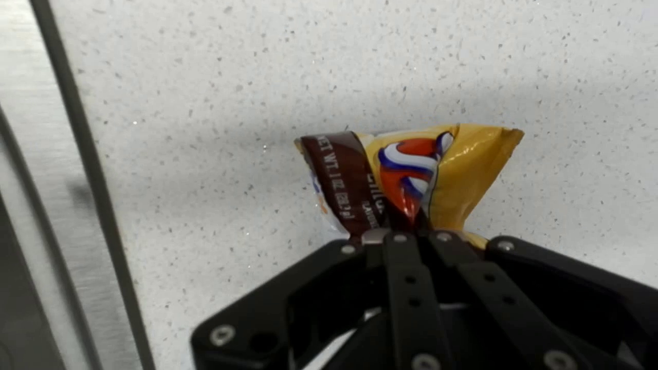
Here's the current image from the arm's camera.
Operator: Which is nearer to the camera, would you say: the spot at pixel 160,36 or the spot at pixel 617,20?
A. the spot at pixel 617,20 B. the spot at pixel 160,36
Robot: B
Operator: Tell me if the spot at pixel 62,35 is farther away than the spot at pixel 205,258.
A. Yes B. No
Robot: B
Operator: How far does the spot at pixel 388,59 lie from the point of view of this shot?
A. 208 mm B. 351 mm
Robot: A
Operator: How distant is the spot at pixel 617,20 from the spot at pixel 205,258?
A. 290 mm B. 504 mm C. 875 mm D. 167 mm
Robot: A
